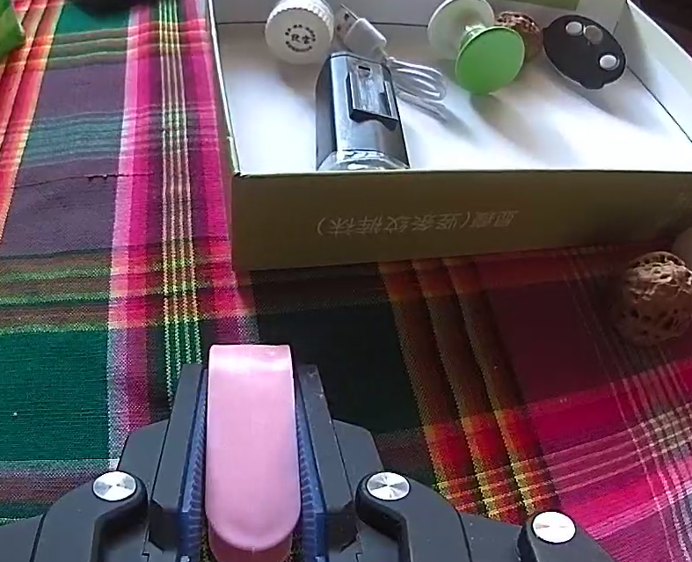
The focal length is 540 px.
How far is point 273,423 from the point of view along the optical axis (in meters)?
0.098

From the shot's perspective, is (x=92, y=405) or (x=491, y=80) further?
(x=491, y=80)

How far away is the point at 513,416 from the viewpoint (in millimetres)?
136

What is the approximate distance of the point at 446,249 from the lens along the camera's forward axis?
157 mm

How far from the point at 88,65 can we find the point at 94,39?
23 mm

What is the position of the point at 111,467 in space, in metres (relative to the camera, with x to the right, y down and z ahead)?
(-0.052, 0.044, 0.110)

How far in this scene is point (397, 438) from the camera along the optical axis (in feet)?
0.419

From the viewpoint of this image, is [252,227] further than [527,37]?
No

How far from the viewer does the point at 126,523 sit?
68mm

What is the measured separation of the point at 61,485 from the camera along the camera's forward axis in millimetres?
105

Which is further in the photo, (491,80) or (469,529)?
(491,80)

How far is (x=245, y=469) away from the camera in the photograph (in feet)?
0.303

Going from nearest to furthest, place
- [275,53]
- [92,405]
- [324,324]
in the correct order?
[92,405], [324,324], [275,53]

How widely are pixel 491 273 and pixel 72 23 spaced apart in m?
0.218

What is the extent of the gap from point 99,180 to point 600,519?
7.04 inches

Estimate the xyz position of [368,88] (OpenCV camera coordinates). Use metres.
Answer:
(0.009, -0.062, 0.169)

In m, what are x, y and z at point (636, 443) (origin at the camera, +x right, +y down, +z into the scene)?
(0.085, 0.047, 0.136)

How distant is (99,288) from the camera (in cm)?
13.7

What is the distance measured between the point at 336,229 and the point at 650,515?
0.390ft

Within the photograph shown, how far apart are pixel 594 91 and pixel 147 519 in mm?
267

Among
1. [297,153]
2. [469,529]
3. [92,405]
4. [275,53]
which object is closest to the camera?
[469,529]

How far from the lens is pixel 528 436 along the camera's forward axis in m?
0.133
